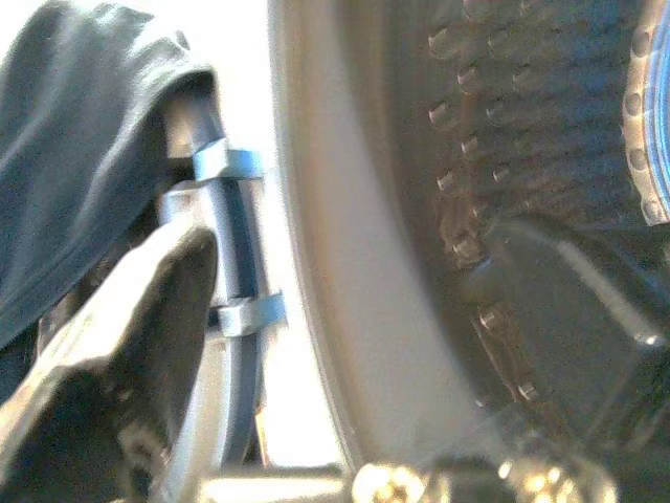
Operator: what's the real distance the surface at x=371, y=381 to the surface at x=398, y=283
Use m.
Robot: 0.056 meters
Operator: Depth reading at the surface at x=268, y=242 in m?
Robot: 0.222 meters
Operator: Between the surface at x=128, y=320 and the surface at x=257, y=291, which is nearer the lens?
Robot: The surface at x=128, y=320
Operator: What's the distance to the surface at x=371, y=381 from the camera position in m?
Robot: 0.215 meters
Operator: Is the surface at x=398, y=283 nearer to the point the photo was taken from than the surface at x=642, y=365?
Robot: No
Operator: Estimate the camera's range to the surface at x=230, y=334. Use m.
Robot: 0.218 meters
